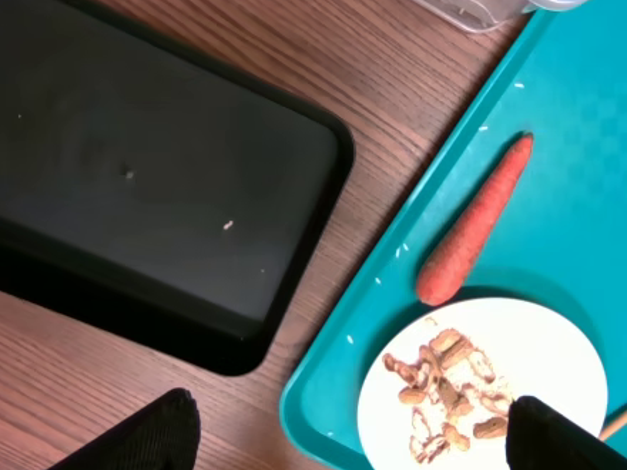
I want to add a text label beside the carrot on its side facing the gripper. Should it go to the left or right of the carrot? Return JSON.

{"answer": "left"}

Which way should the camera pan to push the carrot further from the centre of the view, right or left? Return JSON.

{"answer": "left"}

